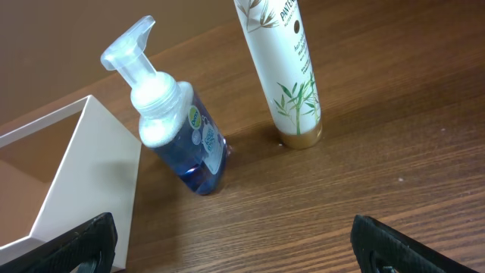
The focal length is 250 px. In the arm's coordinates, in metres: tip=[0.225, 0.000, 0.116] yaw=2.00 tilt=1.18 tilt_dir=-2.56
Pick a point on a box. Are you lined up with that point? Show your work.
Box: pixel (70, 155)
Going straight down, the gripper lands: below the picture
Offset right in the picture ≈ -0.191 m
Offset up in the picture ≈ 0.106 m
Picture right, in the arm's axes = (cos(yaw), sin(yaw)) = (cos(2.00), sin(2.00)) = (-0.416, 0.909)
Picture up, in the arm's axes = (-sin(yaw), cos(yaw)) = (-0.909, -0.416)
Move = offset right * picture right + offset up * picture up = -0.191 * (-0.416, 0.909) + 0.106 * (-0.909, -0.416) = (-0.017, -0.218) m
New position = tip + move = (0.225, 0.000) + (-0.017, -0.218) = (0.208, -0.218) m
Distance to move = sqrt((-0.017)^2 + (-0.218)^2) = 0.219 m
Lined up (within 0.02 m)? 0.219 >= 0.02, so no
